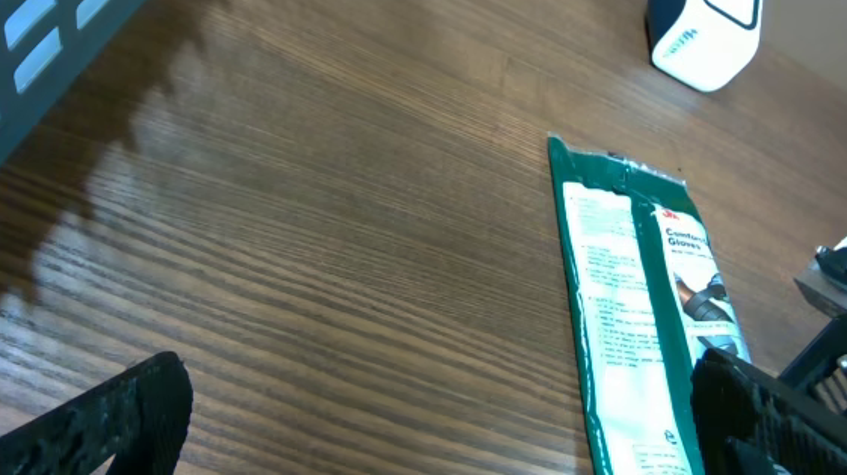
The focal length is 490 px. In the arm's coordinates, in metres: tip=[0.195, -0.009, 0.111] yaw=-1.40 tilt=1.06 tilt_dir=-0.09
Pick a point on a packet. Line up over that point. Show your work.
Packet: at (651, 309)
Spot straight below the gripper: (305, 442)
Error right in the picture ≈ 0.202 m
Error up in the picture ≈ 0.085 m
Picture right, in the arm's axes = (cos(yaw), sin(yaw)) = (cos(-1.40), sin(-1.40)) = (0.170, -0.985)
Picture up, in the arm's axes = (-sin(yaw), cos(yaw)) = (0.985, 0.170)
Move = error right · picture right + error up · picture up = 0.202 · (0.170, -0.985) + 0.085 · (0.985, 0.170) = (0.118, -0.185) m
Target = tip + move = (0.195, -0.009) + (0.118, -0.185) = (0.313, -0.194) m
Distance to move = √(0.118² + (-0.185)²) = 0.219 m
Lined up before moving (within 0.02 m)? 0.219 ≥ 0.02, so no
